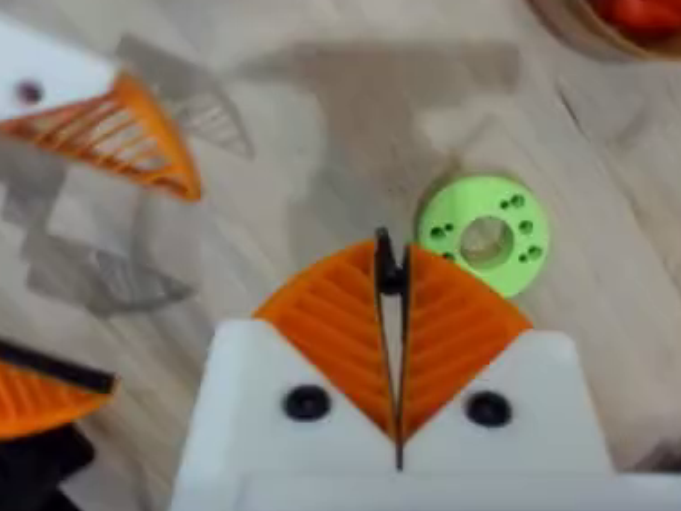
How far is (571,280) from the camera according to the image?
47.2 cm

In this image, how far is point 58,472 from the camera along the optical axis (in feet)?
1.510

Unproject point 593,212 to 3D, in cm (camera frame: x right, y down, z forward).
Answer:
(18.0, -3.1, 45.9)

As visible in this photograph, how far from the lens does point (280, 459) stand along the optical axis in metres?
0.129

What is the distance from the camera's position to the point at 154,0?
0.408 metres

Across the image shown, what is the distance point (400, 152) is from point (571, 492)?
0.349m

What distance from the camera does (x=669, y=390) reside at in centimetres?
50.3

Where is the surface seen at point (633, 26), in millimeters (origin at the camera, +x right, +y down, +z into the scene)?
(175, -138, 381)

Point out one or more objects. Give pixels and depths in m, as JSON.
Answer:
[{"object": "screw", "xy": [383, 257], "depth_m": 0.188}]

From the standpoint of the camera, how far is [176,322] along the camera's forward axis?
1.525ft

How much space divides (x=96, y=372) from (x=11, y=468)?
182 millimetres

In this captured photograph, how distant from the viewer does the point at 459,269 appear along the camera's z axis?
0.180m

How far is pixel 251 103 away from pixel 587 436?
342mm

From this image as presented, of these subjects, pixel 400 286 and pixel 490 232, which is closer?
pixel 400 286

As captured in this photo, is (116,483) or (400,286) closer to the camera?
(400,286)

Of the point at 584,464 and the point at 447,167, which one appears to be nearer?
the point at 584,464

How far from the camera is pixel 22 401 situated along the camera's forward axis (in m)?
0.286

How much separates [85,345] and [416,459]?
38.9cm
